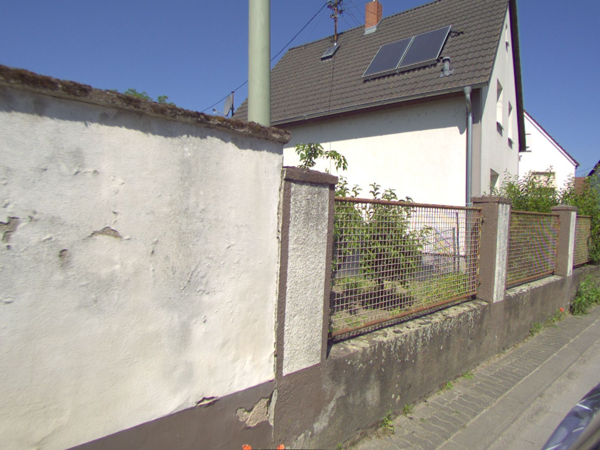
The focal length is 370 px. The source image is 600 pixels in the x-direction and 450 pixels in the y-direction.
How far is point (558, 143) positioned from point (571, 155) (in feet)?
4.03

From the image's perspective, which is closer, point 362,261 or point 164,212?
point 164,212

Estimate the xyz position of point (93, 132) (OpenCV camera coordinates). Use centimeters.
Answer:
(-72, -31, 127)

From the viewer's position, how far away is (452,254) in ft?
11.7

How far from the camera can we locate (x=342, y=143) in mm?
11313

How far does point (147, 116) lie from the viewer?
1.39 meters

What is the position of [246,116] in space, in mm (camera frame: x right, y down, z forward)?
(-237, -460, 1635)

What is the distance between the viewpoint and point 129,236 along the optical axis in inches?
57.9

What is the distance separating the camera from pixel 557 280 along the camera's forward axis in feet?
18.4

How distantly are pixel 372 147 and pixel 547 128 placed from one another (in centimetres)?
2441

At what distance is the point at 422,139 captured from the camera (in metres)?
9.94

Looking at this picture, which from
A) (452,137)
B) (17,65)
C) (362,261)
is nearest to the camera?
(17,65)

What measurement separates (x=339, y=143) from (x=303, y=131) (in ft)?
32.1

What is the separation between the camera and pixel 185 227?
1.56 metres

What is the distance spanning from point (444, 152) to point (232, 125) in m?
9.02

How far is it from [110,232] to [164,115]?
0.47 m

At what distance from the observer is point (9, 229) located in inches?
47.1

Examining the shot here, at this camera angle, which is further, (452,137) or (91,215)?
(452,137)

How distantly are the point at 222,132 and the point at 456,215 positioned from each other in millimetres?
2759

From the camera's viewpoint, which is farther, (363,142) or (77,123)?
(363,142)

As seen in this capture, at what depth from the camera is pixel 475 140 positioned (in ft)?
30.2

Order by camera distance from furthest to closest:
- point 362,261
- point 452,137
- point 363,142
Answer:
point 363,142, point 452,137, point 362,261

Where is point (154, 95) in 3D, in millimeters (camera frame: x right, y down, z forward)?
(-512, -440, 1292)
